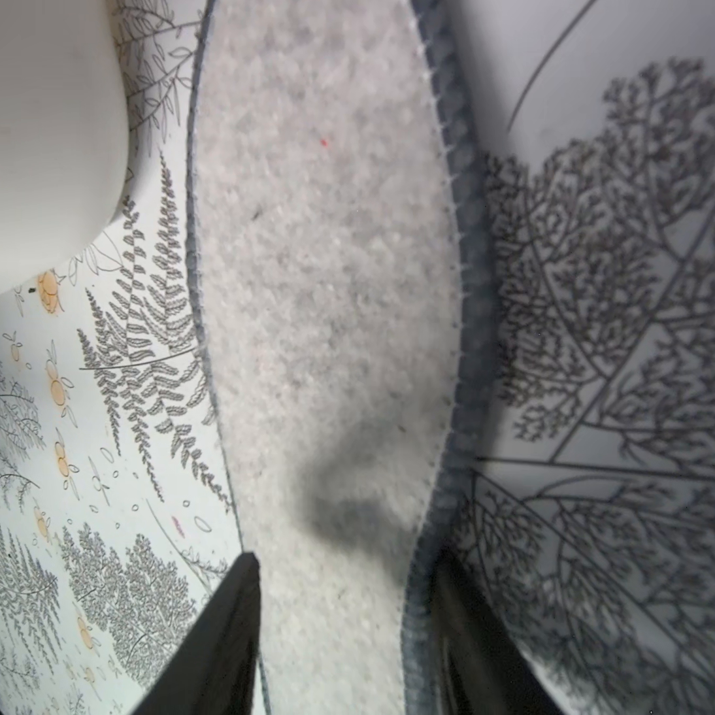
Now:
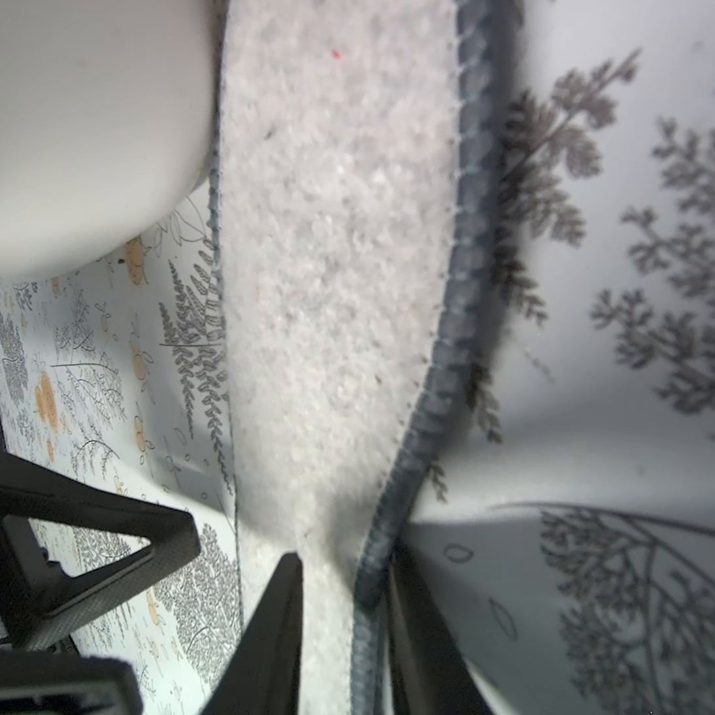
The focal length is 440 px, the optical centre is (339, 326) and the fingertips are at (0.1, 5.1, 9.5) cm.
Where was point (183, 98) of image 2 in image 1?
[100, 155]
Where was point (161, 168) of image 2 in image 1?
[81, 214]
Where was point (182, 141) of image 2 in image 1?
[100, 190]
